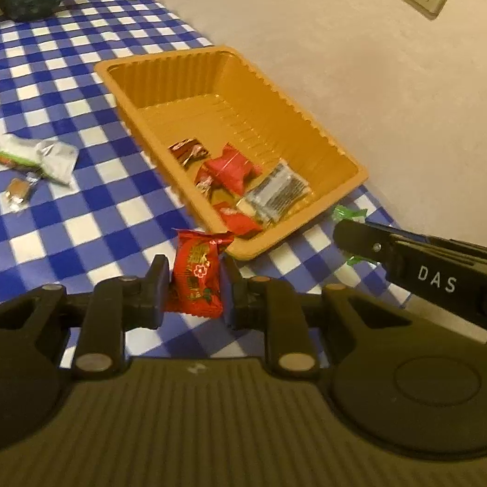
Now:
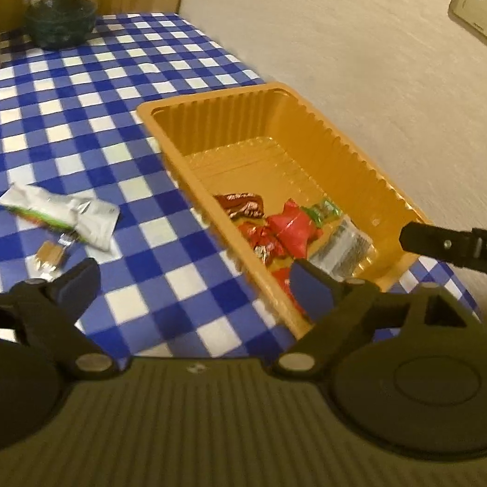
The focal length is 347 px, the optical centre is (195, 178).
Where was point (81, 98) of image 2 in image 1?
[47, 62]
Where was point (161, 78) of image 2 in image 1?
[121, 45]
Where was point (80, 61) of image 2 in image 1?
[47, 30]
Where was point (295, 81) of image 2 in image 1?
[244, 46]
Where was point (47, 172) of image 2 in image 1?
[17, 124]
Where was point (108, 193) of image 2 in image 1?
[70, 140]
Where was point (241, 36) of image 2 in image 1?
[197, 7]
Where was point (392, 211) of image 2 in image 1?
[326, 156]
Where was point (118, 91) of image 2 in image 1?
[81, 56]
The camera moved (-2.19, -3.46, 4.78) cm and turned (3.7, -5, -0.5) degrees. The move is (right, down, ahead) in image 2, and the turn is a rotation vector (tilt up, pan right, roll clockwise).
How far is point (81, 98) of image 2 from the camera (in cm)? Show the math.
Match in image 1: (47, 62)
Lens distortion: too large to triangulate
Depth by eye ≈ 43.1 cm
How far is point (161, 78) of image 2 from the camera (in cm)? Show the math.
Match in image 1: (121, 45)
Lens distortion: too large to triangulate
Depth by eye ≈ 49.7 cm
